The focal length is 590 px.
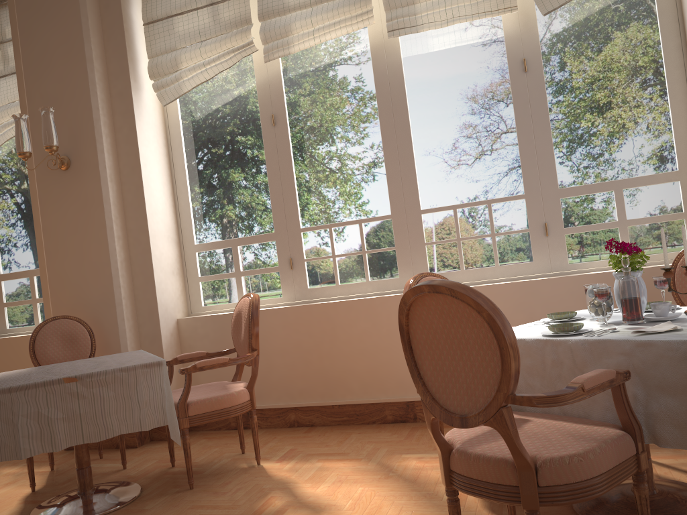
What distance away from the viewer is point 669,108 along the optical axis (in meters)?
3.35

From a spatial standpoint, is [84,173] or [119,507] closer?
[119,507]

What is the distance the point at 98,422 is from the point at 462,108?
270cm

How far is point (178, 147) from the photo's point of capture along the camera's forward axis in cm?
433

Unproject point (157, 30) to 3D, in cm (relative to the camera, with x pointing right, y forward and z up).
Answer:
(-129, 412, 162)

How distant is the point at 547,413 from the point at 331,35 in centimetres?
273

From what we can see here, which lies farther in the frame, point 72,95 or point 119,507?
point 72,95

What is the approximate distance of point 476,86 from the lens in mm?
3677

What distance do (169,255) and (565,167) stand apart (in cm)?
269

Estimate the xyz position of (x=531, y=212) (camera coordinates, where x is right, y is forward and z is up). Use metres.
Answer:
(1.13, 3.59, 0.31)

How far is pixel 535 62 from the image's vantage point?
11.7 ft

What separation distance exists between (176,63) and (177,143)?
22.3 inches

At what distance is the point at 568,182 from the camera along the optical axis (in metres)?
3.53

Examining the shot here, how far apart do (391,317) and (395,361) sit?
0.91 feet

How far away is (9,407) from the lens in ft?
8.21

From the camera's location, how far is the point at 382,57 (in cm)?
385

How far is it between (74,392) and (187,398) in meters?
0.55

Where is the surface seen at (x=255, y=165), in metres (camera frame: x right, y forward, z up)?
(-0.62, 4.16, 0.69)

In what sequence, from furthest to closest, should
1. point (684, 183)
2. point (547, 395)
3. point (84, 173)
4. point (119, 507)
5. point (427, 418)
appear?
point (84, 173), point (684, 183), point (119, 507), point (427, 418), point (547, 395)

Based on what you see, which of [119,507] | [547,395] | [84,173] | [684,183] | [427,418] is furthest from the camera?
[84,173]

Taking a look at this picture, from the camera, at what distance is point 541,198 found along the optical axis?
3.57 m

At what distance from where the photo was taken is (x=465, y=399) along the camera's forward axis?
162 cm

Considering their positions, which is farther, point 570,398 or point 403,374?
point 403,374
